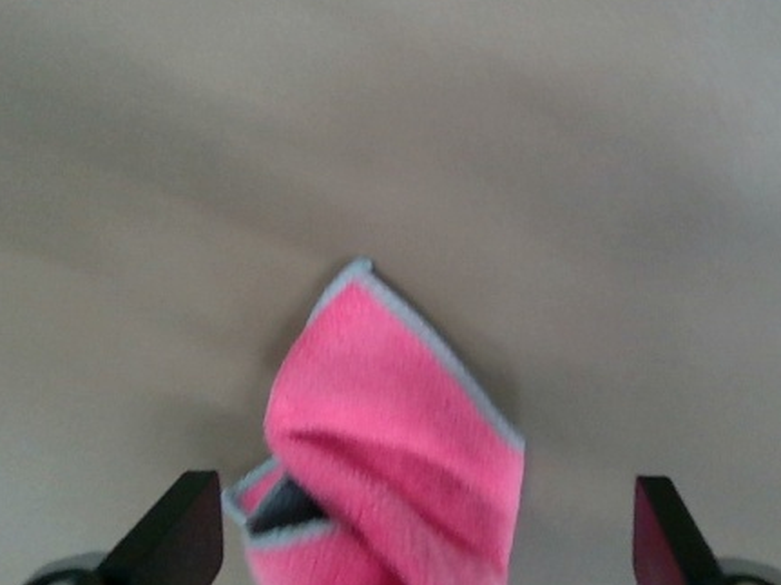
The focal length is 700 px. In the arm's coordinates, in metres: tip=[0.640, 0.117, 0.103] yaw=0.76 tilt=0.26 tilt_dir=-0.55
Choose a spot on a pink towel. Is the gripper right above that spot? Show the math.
Pink towel: pixel (377, 515)
Where the gripper would land: (429, 298)
Error right in the image: about -0.020 m
Error up in the image: about -0.061 m
Image right, in the arm's axes = (cos(yaw), sin(yaw)) = (cos(0.76), sin(0.76)) = (0.725, 0.689)
Image up, in the arm's axes = (-sin(yaw), cos(yaw)) = (-0.689, 0.725)
Move = error right * image right + error up * image up = -0.020 * (0.725, 0.689) + (-0.061) * (-0.689, 0.725) = (0.028, -0.058) m
Goal = tip + move = (0.640, 0.117) + (0.028, -0.058) = (0.668, 0.059) m
Distance to move = sqrt(0.028^2 + (-0.058)^2) = 0.064 m
Lined up (within 0.02 m)? 0.064 >= 0.02, so no
